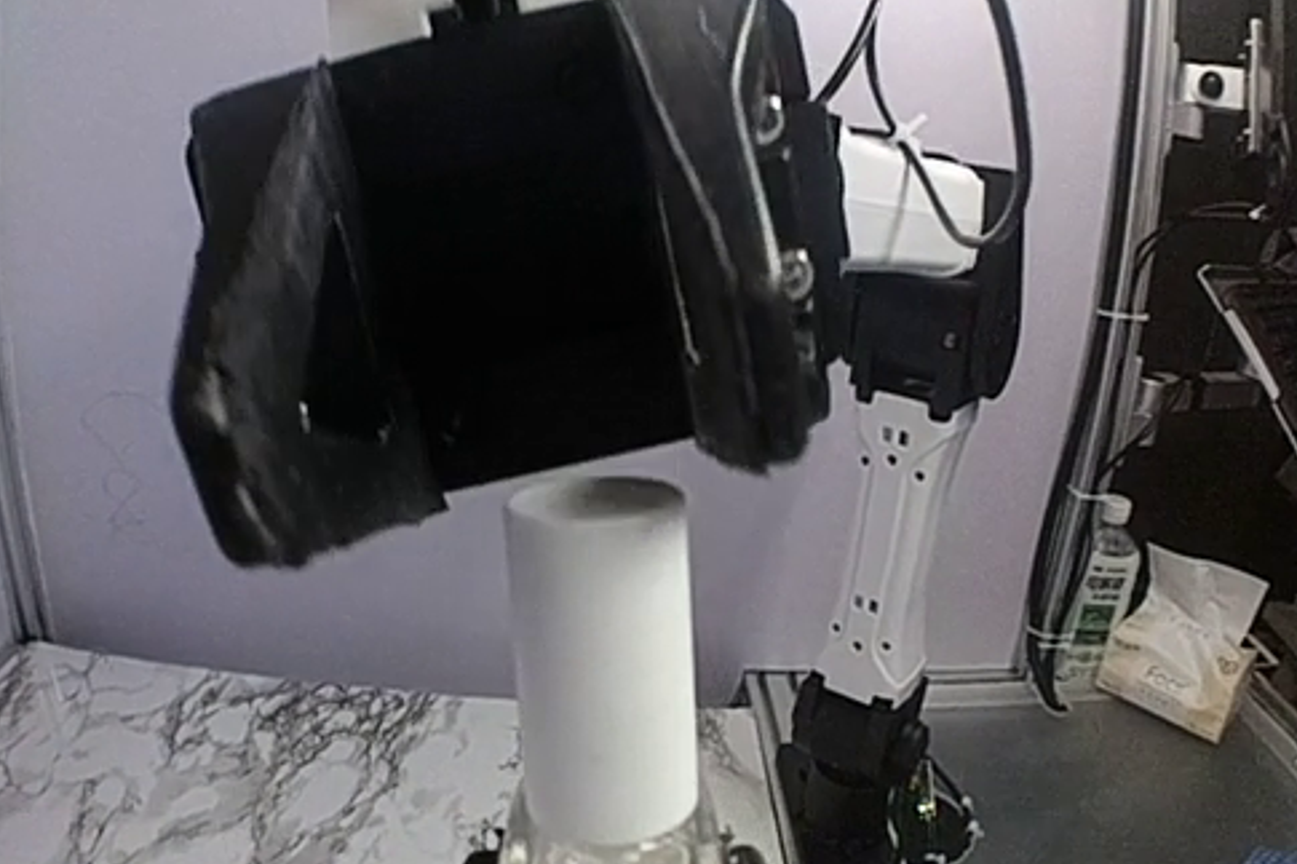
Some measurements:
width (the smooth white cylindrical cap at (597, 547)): 0.015 m
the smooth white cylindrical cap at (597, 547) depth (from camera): 0.070 m
